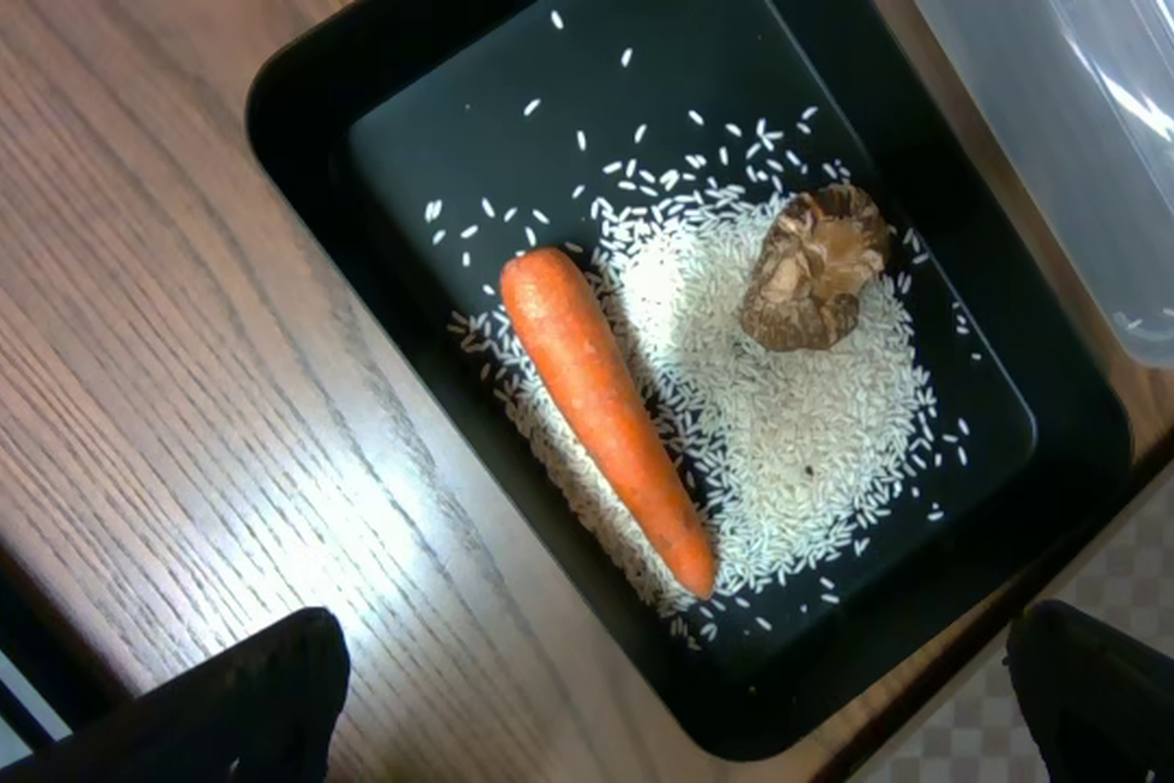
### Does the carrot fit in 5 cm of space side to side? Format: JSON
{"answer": true}

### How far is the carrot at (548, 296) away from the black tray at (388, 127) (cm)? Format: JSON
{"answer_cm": 8.9}

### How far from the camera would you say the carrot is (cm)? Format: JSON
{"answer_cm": 22.6}

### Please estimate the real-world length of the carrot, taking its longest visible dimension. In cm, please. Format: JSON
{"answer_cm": 13.5}

